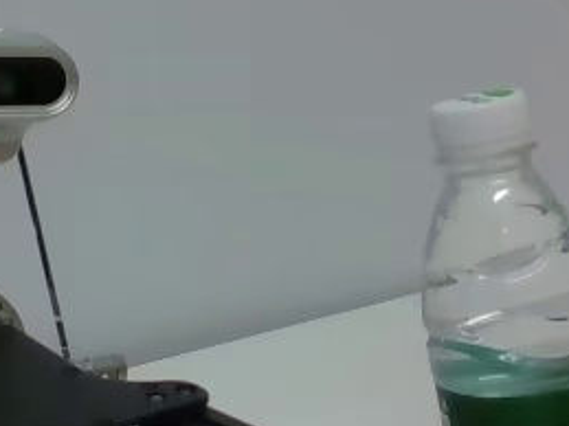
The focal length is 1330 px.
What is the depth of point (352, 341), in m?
0.823
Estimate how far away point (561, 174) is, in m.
0.909
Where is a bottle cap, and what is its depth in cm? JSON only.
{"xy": [484, 124], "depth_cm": 43.9}
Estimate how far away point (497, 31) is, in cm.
88.7
